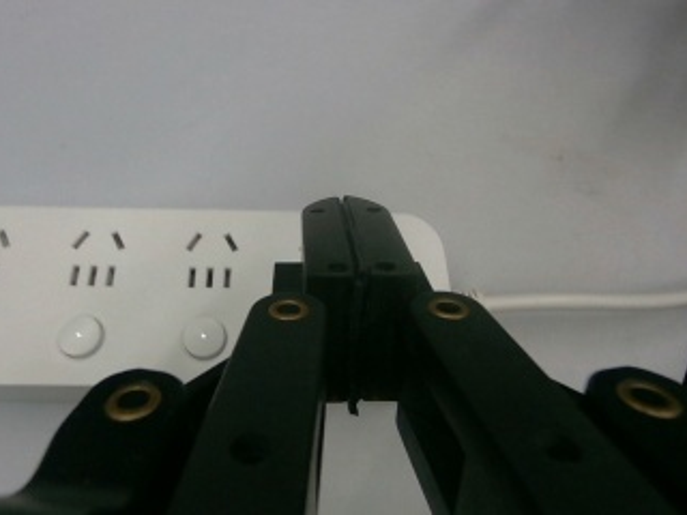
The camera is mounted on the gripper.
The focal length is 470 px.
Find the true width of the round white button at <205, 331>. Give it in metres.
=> around 0.014 metres
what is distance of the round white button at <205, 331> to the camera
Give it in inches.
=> around 6.3 inches
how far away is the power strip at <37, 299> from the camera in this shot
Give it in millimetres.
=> around 164 millimetres
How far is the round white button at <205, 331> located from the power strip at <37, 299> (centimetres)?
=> around 6.1 centimetres
